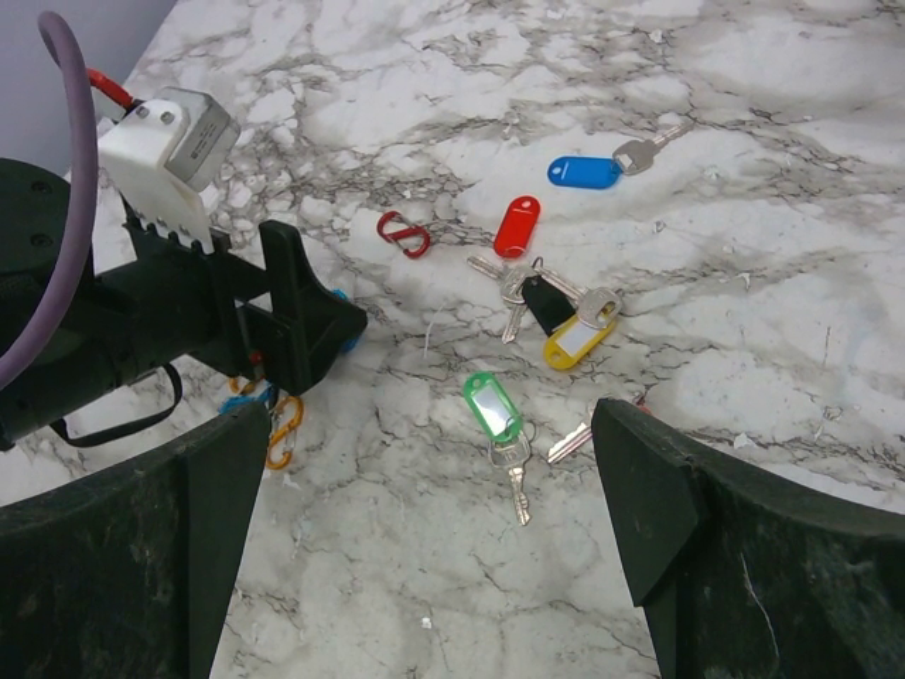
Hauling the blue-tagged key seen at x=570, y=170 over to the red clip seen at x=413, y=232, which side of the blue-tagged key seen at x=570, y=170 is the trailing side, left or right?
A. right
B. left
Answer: A
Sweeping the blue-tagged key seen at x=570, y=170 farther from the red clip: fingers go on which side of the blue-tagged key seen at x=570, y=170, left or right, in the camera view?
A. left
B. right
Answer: A
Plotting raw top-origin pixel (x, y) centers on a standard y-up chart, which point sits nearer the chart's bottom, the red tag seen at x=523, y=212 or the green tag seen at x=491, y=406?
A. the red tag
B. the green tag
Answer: A
